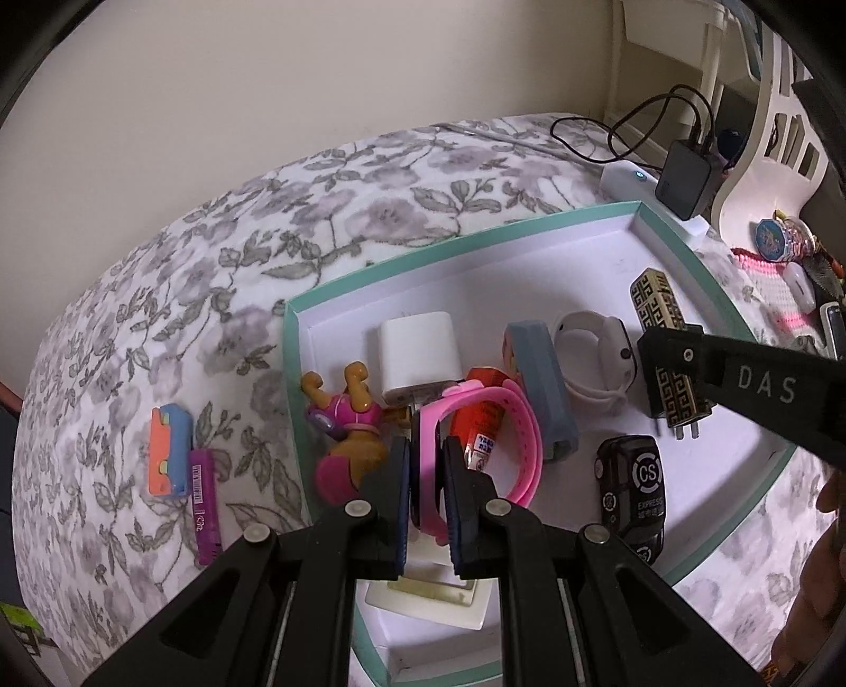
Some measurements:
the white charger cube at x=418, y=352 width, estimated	4.0 cm
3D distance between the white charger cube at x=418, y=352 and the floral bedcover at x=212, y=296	21.9 cm
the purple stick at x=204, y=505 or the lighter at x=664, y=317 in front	the lighter
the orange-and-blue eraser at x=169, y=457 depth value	16.6 cm
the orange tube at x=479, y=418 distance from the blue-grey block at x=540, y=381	3.2 cm
